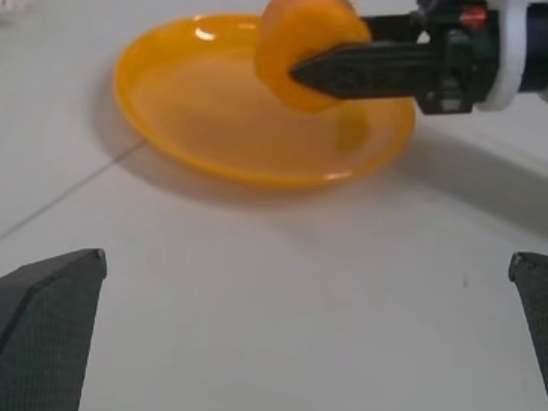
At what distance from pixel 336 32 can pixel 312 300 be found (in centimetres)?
13.9

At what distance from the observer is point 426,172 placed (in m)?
0.371

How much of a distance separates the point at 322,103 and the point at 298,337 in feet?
0.458

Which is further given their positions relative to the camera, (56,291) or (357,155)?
(357,155)

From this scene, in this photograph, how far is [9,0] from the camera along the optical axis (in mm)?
416

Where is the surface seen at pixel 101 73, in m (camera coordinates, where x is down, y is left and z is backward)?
(-0.090, 0.117, -0.402)

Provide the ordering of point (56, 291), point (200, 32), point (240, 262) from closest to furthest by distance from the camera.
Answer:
point (56, 291) < point (240, 262) < point (200, 32)

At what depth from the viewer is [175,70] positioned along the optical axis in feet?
1.341

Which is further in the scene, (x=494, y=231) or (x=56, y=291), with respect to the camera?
(x=494, y=231)

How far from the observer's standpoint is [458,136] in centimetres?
40.7

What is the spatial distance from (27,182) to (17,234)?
38mm

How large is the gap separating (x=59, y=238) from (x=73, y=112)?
10.9cm

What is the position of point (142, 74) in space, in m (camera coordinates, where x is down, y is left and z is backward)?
(-0.085, 0.086, -0.387)

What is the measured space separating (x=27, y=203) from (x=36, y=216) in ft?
0.035

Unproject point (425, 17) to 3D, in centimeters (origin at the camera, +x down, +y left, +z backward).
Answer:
(-9.9, -7.9, -31.7)

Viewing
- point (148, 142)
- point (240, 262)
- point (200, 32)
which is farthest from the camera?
point (200, 32)

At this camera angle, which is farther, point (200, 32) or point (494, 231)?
point (200, 32)

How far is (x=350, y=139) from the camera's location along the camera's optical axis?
37.3 centimetres

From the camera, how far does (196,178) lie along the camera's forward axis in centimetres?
33.4

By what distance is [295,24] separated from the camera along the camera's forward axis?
31.2 cm

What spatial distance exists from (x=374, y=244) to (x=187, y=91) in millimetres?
163

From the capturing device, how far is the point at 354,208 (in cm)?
33.5

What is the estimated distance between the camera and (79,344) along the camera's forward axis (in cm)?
8.6
